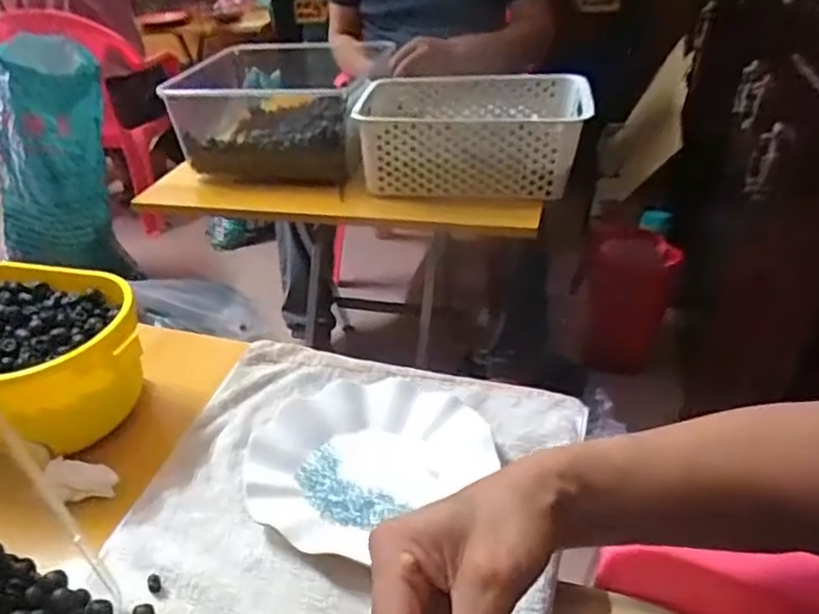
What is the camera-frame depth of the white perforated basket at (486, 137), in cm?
96.6
